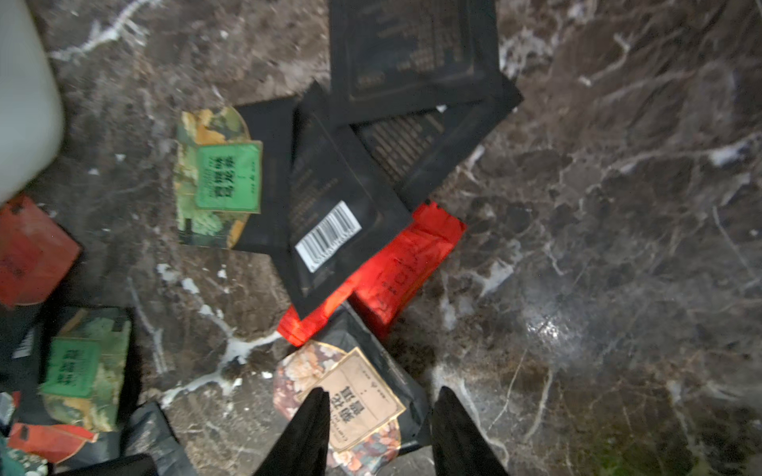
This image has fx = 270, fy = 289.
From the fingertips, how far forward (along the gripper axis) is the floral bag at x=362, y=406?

Looks like 3 centimeters.

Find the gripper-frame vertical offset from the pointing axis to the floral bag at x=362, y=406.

The gripper should go 5 centimeters down.

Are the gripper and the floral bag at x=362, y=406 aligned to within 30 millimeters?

no

